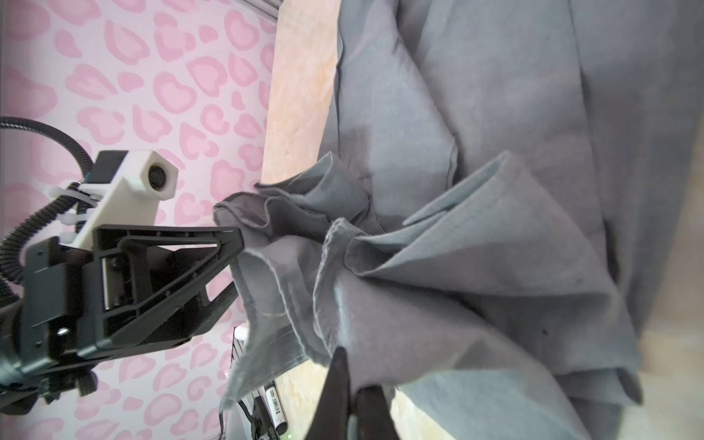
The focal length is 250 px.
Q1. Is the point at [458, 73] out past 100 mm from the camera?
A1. Yes.

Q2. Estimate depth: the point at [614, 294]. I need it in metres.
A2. Around 0.100 m.

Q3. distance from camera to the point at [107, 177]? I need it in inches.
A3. Around 7.0 in.

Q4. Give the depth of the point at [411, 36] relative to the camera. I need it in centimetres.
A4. Around 21.1 cm.

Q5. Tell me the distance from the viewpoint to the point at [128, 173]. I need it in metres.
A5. Around 0.181 m.

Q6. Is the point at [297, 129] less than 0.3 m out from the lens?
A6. No.

